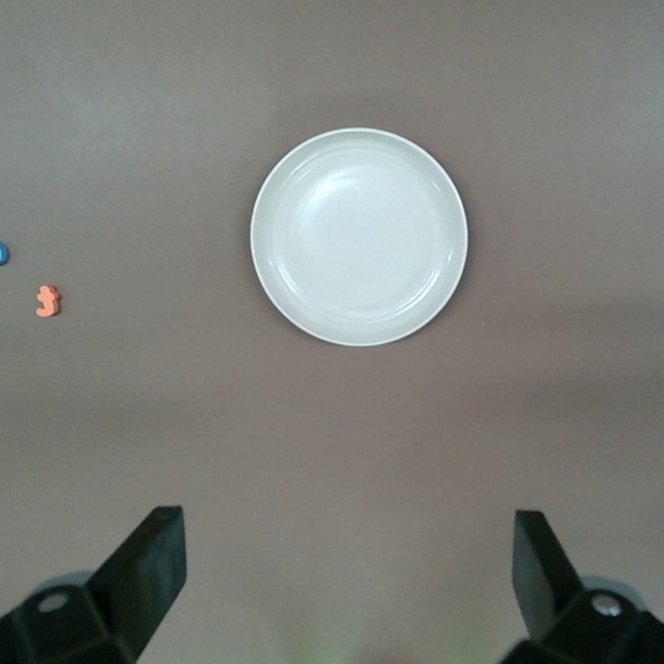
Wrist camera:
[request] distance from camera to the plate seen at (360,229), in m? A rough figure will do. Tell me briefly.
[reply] The plate seen at (360,229) is at a depth of 0.53 metres.
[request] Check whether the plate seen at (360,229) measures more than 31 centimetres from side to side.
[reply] No.
